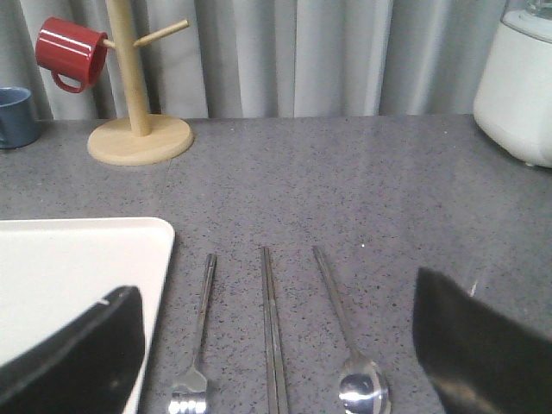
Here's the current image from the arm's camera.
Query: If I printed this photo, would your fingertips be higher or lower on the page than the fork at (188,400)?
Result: Higher
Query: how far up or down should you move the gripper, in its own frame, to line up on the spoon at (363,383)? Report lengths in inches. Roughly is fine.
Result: Down 7 in
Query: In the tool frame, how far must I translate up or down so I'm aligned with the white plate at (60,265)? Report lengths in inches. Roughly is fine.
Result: Down 5 in
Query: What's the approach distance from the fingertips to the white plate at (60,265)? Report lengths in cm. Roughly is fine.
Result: 26 cm
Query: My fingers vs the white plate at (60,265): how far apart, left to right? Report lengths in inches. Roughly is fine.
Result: Left 8 in
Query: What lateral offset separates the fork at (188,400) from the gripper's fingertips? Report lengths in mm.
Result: Left 64 mm
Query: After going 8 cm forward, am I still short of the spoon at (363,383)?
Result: Yes
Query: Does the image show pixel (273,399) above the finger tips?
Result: No
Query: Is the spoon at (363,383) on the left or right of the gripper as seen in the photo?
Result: Right
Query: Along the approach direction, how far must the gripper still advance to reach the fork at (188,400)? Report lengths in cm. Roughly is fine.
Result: 13 cm
